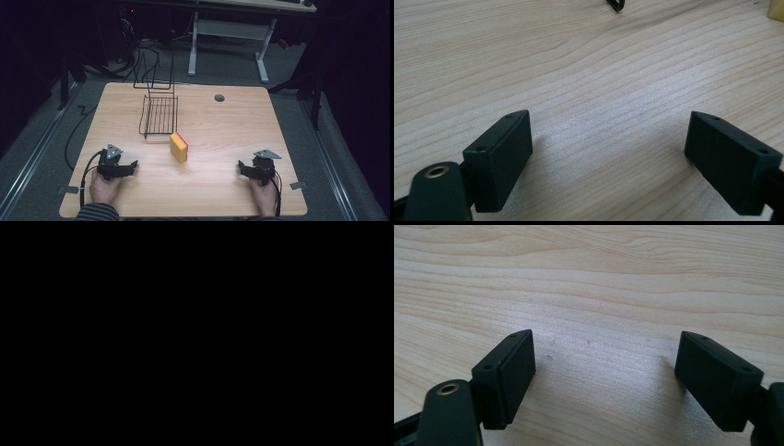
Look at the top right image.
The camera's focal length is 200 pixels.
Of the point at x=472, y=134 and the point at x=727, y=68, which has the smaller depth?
the point at x=472, y=134
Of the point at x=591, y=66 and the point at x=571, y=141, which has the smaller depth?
the point at x=571, y=141
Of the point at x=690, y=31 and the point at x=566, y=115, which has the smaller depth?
the point at x=566, y=115
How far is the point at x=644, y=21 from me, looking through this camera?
15.0 cm
